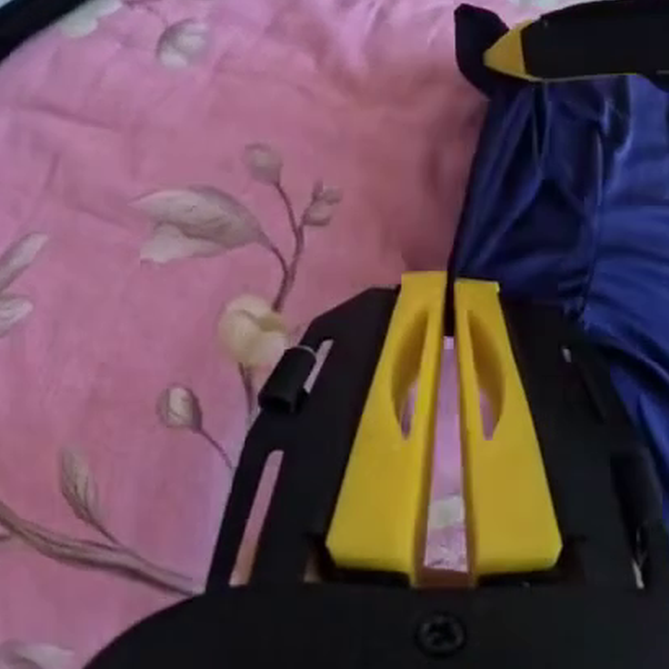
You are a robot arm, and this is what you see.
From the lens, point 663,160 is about 243 mm away.
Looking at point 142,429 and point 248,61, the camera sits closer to point 142,429.
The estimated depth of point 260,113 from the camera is 222 mm.
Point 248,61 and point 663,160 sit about 279 mm from each other.
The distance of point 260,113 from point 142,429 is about 160 mm.
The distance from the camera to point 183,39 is 231 mm.
